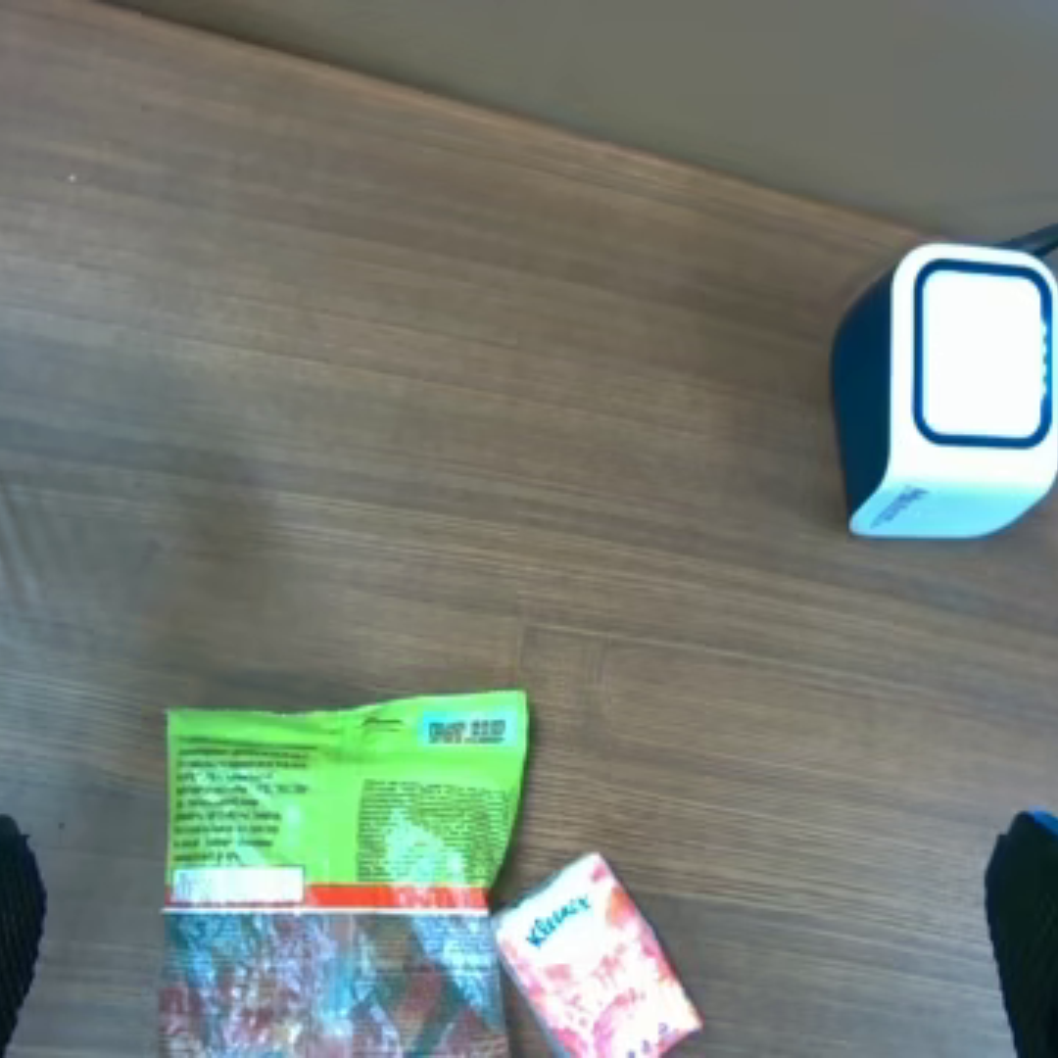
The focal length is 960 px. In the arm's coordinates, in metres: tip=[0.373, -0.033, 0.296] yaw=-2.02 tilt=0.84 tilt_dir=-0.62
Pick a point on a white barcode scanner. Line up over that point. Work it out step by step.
White barcode scanner: at (944, 354)
Going straight down, the gripper lands at: (369, 890)
Offset right in the picture ≈ 0.240 m
Offset up in the picture ≈ 0.228 m
Picture right, in the arm's axes = (cos(yaw), sin(yaw)) = (cos(-2.02), sin(-2.02)) = (-0.434, -0.901)
Picture up, in the arm's axes = (-sin(yaw), cos(yaw)) = (0.901, -0.434)
Move = offset right * picture right + offset up * picture up = 0.240 * (-0.434, -0.901) + 0.228 * (0.901, -0.434) = (0.101, -0.315) m
New position = tip + move = (0.373, -0.033) + (0.101, -0.315) = (0.474, -0.348) m
Length of the move = sqrt(0.101^2 + (-0.315)^2) = 0.331 m
Lined up to begin with (within 0.02 m)? 0.331 >= 0.02, so no
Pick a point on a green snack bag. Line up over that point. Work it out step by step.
Green snack bag: at (345, 809)
Going straight down, the gripper lands at: (369, 890)
Offset right in the picture ≈ -0.010 m
Offset up in the picture ≈ 0.028 m
Picture right, in the arm's axes = (cos(yaw), sin(yaw)) = (cos(-2.02), sin(-2.02)) = (-0.434, -0.901)
Picture up, in the arm's axes = (-sin(yaw), cos(yaw)) = (0.901, -0.434)
Move = offset right * picture right + offset up * picture up = -0.010 * (-0.434, -0.901) + 0.028 * (0.901, -0.434) = (0.030, -0.003) m
New position = tip + move = (0.373, -0.033) + (0.030, -0.003) = (0.403, -0.036) m
Length of the move = sqrt(0.030^2 + (-0.003)^2) = 0.030 m
Lined up to begin with (within 0.02 m)? 0.030 >= 0.02, so no
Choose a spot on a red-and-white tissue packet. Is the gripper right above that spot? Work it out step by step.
Red-and-white tissue packet: at (580, 944)
Going straight down, the gripper lands at: (369, 890)
Offset right in the picture ≈ 0.079 m
Offset up in the picture ≈ -0.019 m
Picture right, in the arm's axes = (cos(yaw), sin(yaw)) = (cos(-2.02), sin(-2.02)) = (-0.434, -0.901)
Picture up, in the arm's axes = (-sin(yaw), cos(yaw)) = (0.901, -0.434)
Move = offset right * picture right + offset up * picture up = 0.079 * (-0.434, -0.901) + (-0.019) * (0.901, -0.434) = (-0.051, -0.063) m
New position = tip + move = (0.373, -0.033) + (-0.051, -0.063) = (0.322, -0.096) m
Length of the move = sqrt((-0.051)^2 + (-0.063)^2) = 0.081 m
Lined up (within 0.02 m)? 0.081 >= 0.02, so no
